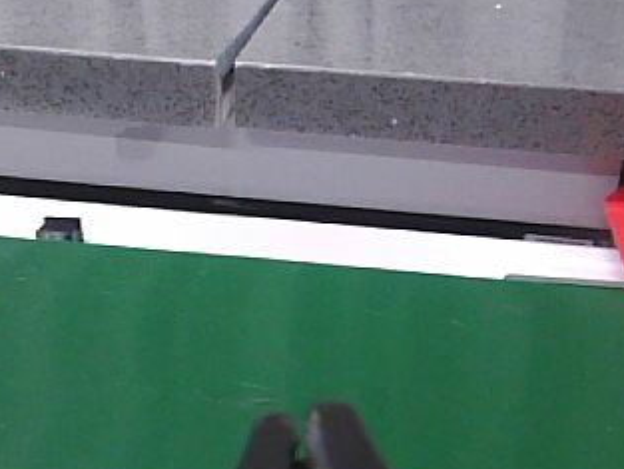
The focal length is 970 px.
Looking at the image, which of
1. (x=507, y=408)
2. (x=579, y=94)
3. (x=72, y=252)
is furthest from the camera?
(x=579, y=94)

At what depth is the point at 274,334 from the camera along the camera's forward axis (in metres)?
0.342

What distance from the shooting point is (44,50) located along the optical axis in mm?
543

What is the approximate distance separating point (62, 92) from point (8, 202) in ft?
0.261

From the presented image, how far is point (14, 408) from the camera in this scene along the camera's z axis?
0.302 m

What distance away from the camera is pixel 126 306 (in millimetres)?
355

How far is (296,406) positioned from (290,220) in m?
0.277

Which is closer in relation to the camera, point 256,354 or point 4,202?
point 256,354

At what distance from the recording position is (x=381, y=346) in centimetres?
33.8

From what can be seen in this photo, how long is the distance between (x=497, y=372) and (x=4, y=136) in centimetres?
37.0

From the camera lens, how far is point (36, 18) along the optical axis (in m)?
0.596

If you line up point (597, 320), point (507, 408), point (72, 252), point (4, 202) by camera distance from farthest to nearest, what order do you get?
point (4, 202)
point (72, 252)
point (597, 320)
point (507, 408)

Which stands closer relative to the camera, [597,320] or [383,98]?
[597,320]

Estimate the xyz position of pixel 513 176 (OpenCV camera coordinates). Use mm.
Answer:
(113, -33, 550)

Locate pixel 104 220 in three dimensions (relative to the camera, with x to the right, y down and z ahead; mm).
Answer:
(-121, -8, 567)

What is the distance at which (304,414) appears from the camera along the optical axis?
0.996 feet

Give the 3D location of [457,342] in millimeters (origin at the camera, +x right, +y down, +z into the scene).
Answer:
(51, 38, 341)

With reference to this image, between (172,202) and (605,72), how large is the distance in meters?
0.260

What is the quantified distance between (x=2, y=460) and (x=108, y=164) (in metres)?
0.321

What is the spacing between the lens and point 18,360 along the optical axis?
1.061 ft

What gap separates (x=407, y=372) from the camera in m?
0.325

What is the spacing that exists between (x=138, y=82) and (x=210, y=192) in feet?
0.264

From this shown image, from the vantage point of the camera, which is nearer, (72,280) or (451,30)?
(72,280)
